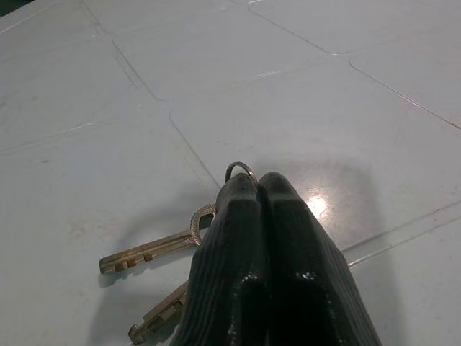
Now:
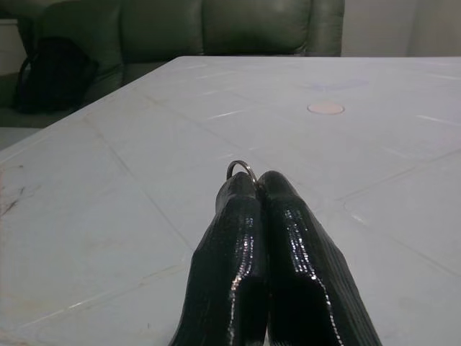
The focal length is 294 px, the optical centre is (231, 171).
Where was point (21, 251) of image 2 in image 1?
out of view
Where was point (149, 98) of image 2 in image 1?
out of view
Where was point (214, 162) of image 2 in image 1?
[287, 80]
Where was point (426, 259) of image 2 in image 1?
out of view
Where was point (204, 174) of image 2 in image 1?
[274, 102]
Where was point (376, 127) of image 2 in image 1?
out of view
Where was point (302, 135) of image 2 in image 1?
[435, 33]
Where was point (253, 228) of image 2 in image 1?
on the gripper
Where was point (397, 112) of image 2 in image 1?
out of view
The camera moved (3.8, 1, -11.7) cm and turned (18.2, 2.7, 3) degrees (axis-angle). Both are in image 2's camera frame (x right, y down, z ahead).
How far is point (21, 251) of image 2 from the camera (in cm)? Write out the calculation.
In image 1: out of view, so can't triangulate
Depth by eye ~ 19.9 cm
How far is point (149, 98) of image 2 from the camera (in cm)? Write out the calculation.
In image 1: out of view, so can't triangulate
Depth by eye ~ 49.1 cm
